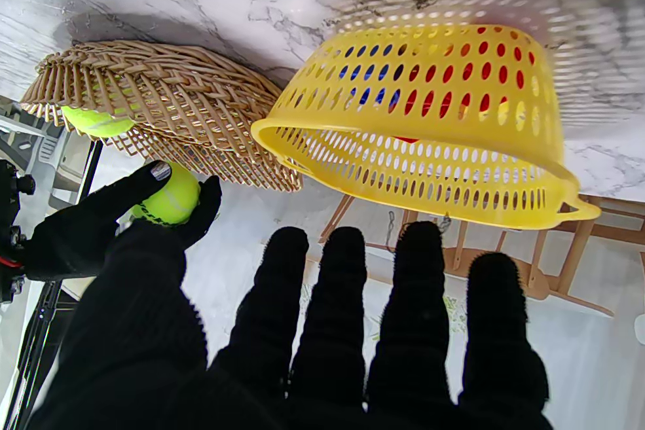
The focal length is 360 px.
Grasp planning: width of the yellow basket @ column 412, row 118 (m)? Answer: 0.135m
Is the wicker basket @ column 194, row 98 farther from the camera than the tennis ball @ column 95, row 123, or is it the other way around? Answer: the tennis ball
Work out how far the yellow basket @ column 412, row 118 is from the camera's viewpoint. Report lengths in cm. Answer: 13.7cm
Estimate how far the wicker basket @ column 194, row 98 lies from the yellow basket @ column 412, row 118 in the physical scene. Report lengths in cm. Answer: 17.2cm
